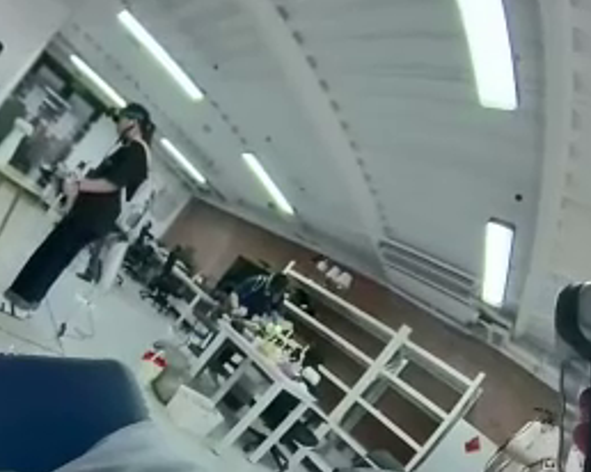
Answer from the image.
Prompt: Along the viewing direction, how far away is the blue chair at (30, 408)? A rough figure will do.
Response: 0.2 m

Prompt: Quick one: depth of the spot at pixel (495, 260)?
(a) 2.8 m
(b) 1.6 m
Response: a

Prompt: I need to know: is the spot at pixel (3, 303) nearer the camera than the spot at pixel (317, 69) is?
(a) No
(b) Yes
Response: b

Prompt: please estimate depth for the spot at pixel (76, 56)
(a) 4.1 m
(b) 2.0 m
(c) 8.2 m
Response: a

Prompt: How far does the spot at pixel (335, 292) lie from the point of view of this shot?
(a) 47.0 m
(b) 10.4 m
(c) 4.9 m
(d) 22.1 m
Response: c

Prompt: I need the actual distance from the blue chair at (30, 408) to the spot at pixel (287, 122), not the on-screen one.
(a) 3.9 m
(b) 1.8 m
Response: a

